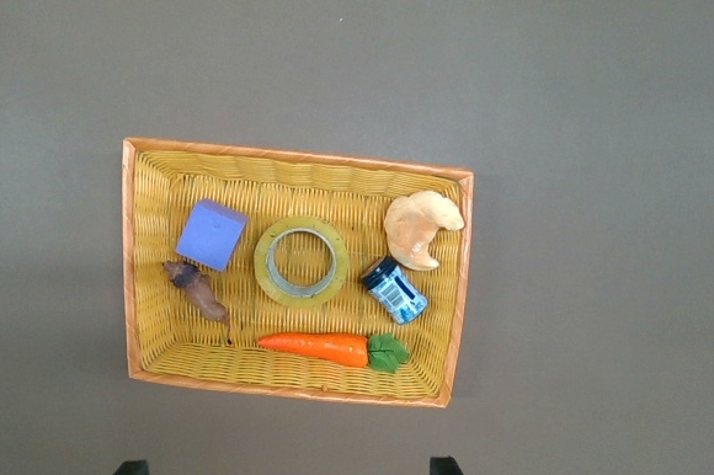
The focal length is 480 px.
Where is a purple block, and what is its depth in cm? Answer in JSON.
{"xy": [214, 228], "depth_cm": 54.3}
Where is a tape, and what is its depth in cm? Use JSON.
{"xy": [291, 295], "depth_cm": 57.6}
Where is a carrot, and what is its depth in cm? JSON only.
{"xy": [342, 348], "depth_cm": 60.5}
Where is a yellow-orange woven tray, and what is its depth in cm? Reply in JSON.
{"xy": [176, 348], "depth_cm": 61.6}
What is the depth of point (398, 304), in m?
0.580
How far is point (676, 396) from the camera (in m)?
0.646
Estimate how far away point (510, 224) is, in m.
0.605
